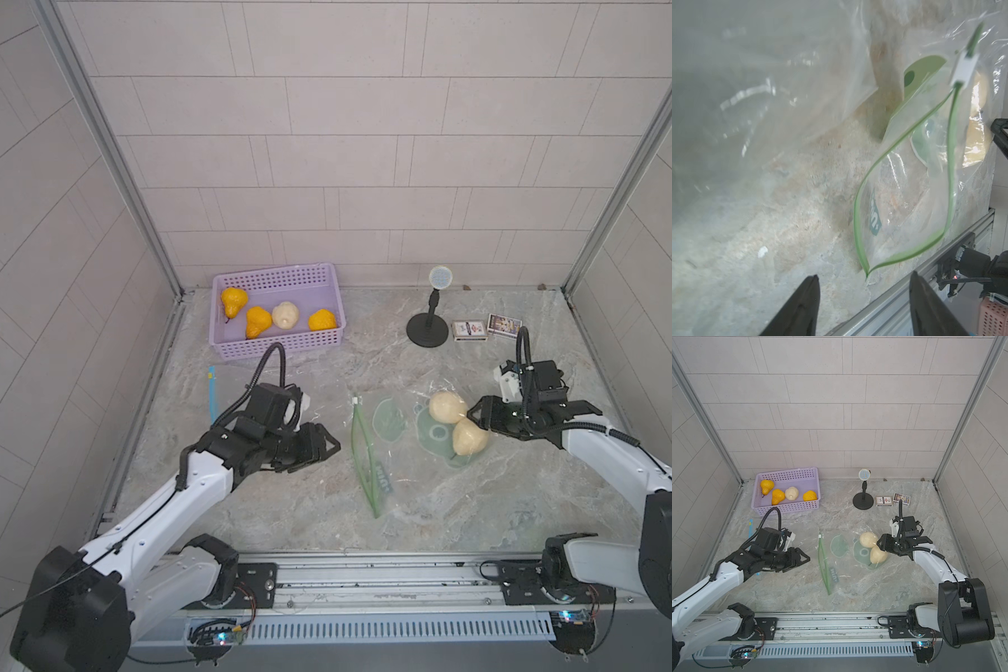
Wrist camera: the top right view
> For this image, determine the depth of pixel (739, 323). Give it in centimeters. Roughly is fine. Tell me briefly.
Roughly 17 centimetres.
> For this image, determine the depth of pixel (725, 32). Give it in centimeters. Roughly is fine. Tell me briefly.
Roughly 14 centimetres.
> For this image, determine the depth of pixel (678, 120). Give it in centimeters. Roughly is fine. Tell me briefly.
Roughly 14 centimetres.
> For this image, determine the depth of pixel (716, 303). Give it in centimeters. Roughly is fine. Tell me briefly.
Roughly 16 centimetres.
